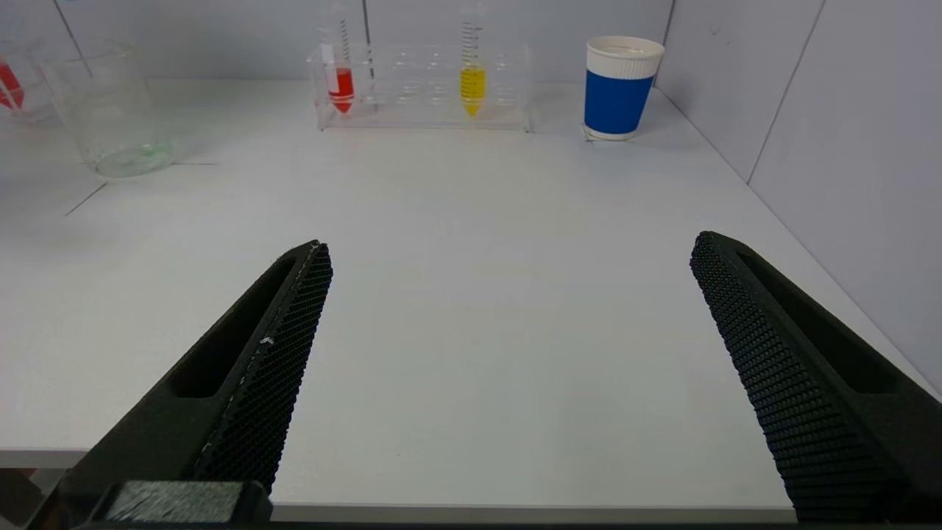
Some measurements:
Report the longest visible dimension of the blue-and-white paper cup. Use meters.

0.110 m

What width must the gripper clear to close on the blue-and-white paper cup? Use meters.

0.063 m

